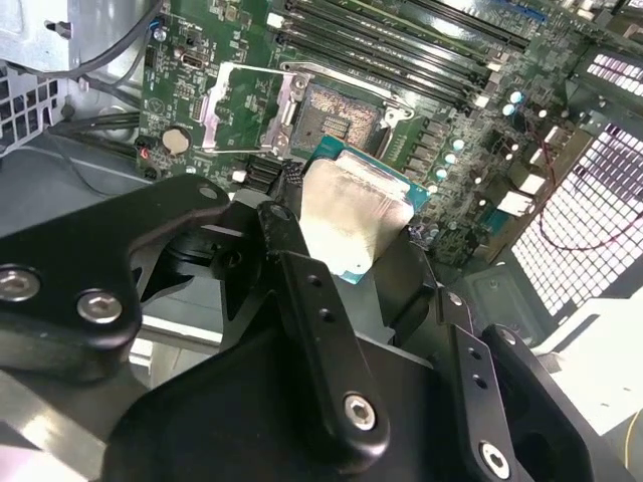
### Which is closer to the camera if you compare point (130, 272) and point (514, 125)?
Point (130, 272) is in front.

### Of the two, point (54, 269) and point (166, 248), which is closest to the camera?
Point (54, 269) is nearer.

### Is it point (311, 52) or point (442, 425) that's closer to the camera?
Point (442, 425) is nearer.

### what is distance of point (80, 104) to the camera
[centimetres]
The camera is 31.4 cm from point (80, 104).

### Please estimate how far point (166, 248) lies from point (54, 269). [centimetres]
I'd say 3.7 cm.

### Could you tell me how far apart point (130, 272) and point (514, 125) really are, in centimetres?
That's roughly 30.3 cm.

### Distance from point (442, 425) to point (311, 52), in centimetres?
Approximately 25.7 cm.

